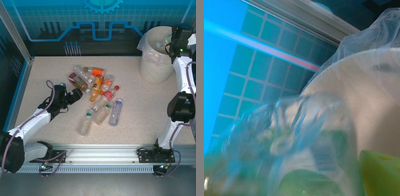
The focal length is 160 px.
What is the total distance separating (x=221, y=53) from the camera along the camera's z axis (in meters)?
0.253

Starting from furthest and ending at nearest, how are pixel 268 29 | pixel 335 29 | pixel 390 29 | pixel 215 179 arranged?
pixel 335 29, pixel 268 29, pixel 390 29, pixel 215 179

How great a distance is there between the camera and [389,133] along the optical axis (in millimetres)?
272

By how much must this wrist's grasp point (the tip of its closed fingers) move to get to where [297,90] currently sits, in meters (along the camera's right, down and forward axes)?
(-0.004, -0.051, 0.230)

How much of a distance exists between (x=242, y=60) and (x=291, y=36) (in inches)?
3.99

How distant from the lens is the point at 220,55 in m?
0.252

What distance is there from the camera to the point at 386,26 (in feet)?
0.531

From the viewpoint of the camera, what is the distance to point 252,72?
0.914 ft

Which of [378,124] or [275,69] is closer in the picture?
[378,124]

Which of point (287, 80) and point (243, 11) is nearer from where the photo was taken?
point (243, 11)

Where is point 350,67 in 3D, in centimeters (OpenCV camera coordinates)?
(5.5, -3.4, 18.5)

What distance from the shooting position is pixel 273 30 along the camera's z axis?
0.283 m

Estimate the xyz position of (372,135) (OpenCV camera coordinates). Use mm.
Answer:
(118, 63, 274)

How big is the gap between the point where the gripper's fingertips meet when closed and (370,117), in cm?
19.8

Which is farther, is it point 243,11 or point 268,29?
point 268,29

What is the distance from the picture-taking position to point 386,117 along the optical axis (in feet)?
0.837

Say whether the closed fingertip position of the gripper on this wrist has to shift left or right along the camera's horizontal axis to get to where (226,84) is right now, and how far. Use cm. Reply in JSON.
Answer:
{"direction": "left", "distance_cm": 12.3}

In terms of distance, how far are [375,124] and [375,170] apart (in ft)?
0.667

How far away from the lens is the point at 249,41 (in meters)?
0.268

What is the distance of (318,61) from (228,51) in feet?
0.572

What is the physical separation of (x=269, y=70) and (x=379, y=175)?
0.825ft

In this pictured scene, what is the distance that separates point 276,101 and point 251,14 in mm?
157

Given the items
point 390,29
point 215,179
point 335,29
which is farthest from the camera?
point 335,29

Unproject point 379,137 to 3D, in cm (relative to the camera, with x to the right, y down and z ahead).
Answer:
(13.0, 6.7, 27.6)

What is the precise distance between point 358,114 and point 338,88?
63 millimetres

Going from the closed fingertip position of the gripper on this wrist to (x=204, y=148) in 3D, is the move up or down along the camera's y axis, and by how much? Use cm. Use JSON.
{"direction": "down", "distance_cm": 5.2}

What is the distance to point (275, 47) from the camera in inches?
11.38
